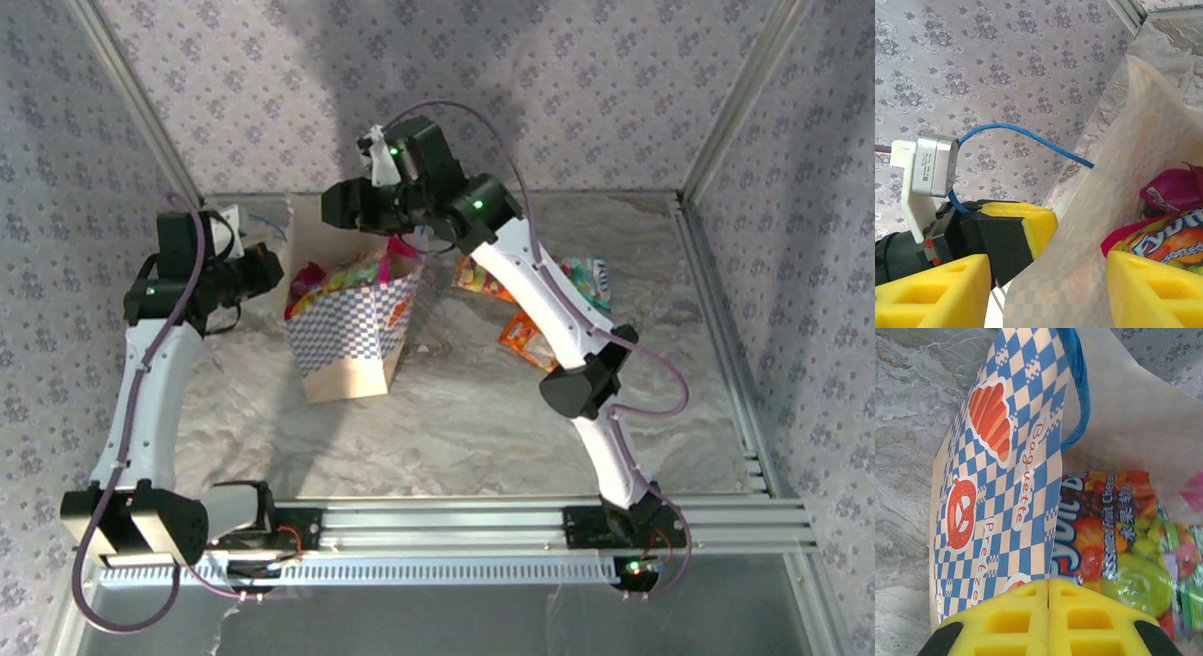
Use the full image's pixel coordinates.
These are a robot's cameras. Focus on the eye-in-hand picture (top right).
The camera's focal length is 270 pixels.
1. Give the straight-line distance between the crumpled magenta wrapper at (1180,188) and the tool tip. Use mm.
257
